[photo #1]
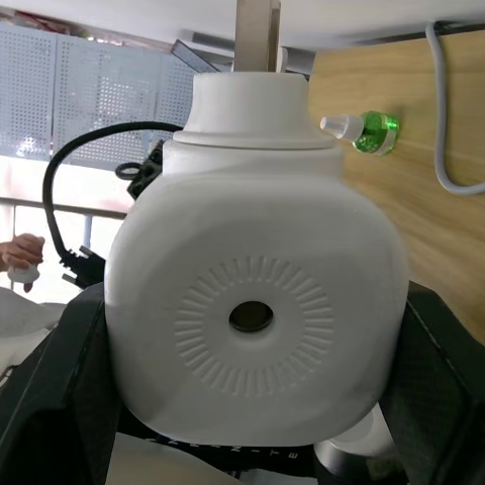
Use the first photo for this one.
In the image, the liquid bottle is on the right.
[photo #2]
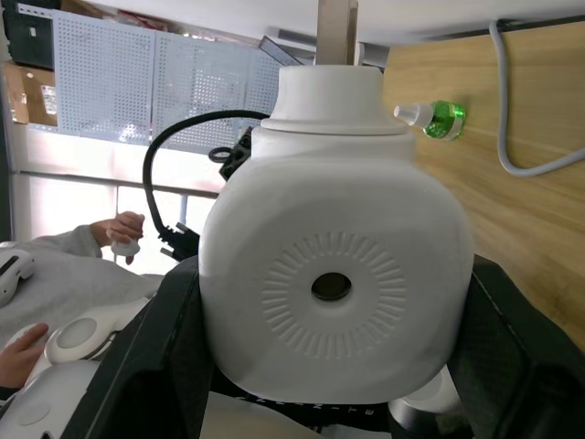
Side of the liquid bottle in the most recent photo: right.
